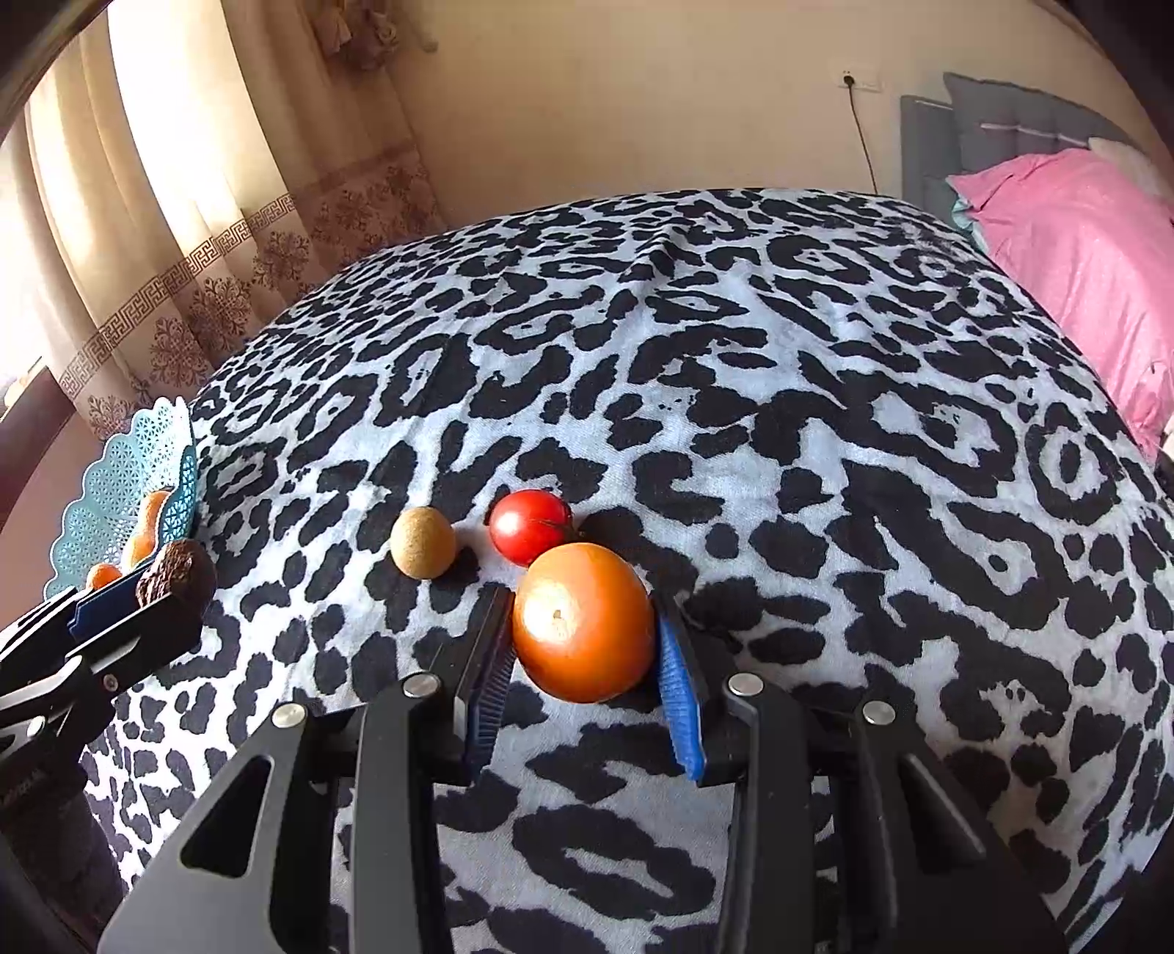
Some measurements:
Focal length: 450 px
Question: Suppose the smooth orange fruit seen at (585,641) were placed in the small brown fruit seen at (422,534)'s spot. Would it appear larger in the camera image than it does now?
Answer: no

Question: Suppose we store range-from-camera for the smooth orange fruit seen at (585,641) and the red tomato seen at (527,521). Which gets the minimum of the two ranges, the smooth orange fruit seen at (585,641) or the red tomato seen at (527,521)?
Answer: the smooth orange fruit

